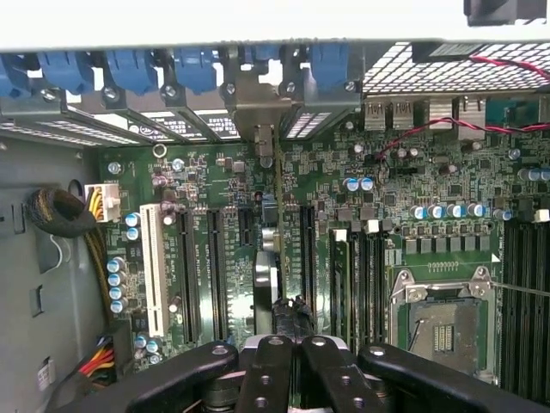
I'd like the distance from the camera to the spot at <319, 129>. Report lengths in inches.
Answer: 7.1 inches
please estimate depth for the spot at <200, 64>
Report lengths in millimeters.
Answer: 103 millimeters
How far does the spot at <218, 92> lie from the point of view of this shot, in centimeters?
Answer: 11.5 centimeters
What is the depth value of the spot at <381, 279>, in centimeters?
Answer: 23.3 centimeters
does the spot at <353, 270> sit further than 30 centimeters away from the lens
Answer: No
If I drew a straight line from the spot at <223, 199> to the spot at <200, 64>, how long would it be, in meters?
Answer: 0.130 meters
